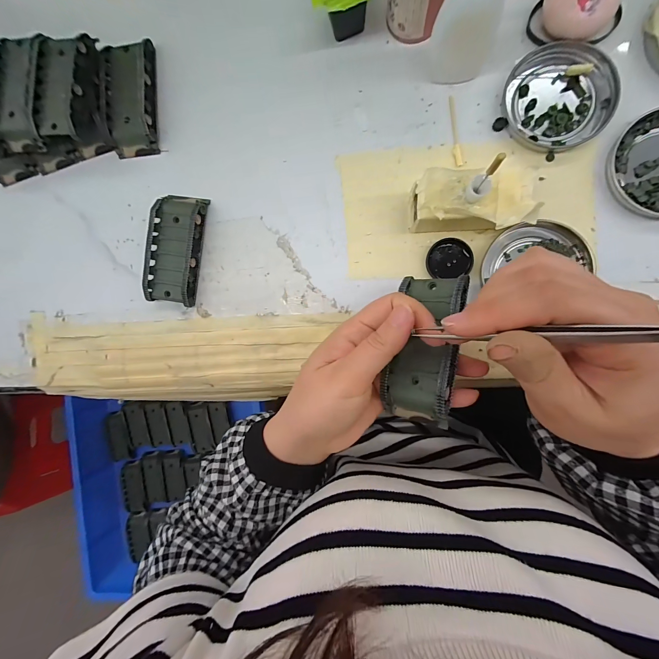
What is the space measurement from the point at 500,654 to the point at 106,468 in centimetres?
71.3

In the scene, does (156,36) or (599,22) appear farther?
(156,36)

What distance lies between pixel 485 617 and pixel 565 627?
0.034m

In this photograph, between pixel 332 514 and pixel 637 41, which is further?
pixel 637 41

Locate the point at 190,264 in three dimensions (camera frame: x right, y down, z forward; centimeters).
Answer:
(-12.2, -5.7, 26.2)

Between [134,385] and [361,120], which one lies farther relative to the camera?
[134,385]

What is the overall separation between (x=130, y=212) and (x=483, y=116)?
1.066 ft

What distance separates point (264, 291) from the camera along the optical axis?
26.9 cm

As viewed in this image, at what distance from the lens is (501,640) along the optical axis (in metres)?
0.135

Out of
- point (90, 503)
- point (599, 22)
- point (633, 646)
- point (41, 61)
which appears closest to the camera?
point (633, 646)

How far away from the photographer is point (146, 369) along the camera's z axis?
0.276 metres

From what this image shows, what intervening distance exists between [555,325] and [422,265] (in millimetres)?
138

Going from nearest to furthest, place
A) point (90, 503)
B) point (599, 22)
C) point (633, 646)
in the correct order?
point (633, 646) < point (599, 22) < point (90, 503)

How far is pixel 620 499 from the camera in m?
0.164

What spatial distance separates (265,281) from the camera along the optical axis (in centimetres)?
26.9

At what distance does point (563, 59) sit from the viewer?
232mm

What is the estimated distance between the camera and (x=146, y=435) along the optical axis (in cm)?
59.8

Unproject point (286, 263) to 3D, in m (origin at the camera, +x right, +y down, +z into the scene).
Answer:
(-0.038, -0.059, 0.266)

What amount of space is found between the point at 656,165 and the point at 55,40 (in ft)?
1.668

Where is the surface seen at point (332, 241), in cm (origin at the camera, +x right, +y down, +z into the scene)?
(0.3, -7.7, 26.2)

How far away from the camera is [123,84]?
0.891 feet

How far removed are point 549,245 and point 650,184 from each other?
3.22 inches

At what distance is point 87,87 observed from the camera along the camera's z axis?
10.44 inches
